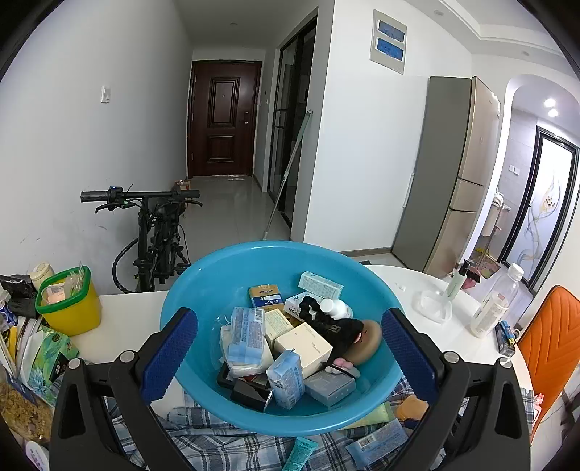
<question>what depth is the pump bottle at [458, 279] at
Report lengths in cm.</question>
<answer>42.9 cm</answer>
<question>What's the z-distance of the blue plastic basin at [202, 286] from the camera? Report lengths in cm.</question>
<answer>33.9 cm</answer>
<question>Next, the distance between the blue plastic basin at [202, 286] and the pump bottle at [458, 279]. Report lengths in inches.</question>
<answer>22.3 in</answer>
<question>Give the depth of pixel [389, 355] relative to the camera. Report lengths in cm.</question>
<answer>24.5 cm</answer>
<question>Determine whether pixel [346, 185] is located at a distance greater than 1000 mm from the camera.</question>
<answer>yes</answer>
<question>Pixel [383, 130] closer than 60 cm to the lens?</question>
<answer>no</answer>
